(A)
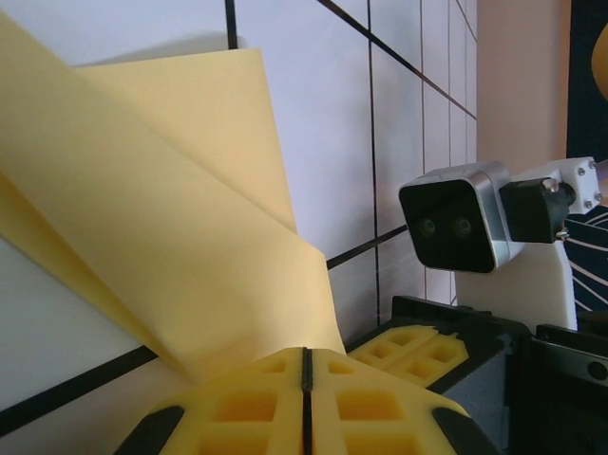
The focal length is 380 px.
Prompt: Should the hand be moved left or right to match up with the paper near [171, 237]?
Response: Left, as far as I can tell.

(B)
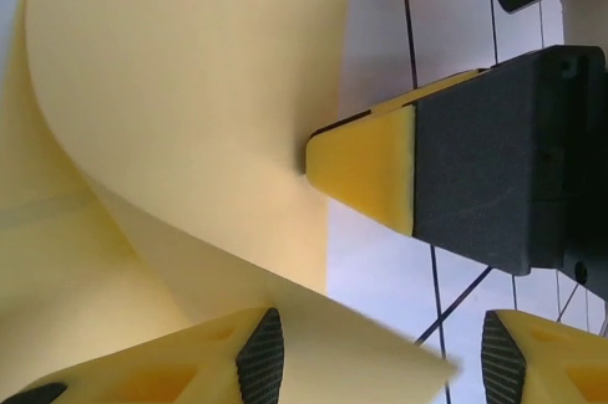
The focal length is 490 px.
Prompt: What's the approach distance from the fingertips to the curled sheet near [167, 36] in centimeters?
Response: Roughly 4.9 centimeters ahead of the tips.

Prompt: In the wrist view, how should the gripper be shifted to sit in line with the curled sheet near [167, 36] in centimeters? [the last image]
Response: Approximately 5.1 centimeters left and 4.5 centimeters up.

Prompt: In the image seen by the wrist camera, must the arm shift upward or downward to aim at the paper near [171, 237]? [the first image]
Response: Up, in its own frame.

